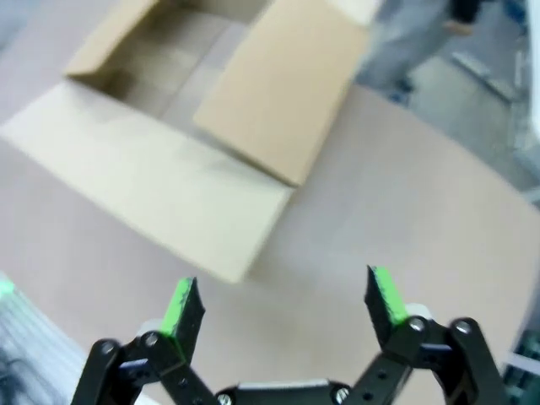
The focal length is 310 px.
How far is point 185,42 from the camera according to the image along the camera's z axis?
447mm

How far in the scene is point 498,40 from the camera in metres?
1.57

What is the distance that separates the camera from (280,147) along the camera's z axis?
11.84 inches

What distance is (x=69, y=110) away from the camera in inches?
11.81

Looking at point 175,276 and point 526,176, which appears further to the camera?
point 526,176

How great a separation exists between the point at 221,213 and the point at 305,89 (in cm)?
15.7

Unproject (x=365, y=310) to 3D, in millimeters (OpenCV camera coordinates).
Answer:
(132, 138, 396)

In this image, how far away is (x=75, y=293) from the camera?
0.39m

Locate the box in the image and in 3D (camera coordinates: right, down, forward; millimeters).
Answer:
(161, 181), at (-103, -27, 280)

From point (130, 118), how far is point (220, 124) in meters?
0.12

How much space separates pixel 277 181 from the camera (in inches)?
12.48

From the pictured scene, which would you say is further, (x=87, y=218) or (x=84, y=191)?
(x=87, y=218)

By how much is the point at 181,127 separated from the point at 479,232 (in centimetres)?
49.4

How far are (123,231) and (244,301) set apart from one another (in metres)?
0.20

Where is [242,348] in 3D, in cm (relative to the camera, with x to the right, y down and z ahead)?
(-3.7, 18.6, 38.7)

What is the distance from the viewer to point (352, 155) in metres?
0.43

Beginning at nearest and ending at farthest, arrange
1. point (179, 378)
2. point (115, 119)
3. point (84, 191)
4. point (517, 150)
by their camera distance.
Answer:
1. point (179, 378)
2. point (84, 191)
3. point (115, 119)
4. point (517, 150)

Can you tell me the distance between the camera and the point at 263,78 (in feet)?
0.96
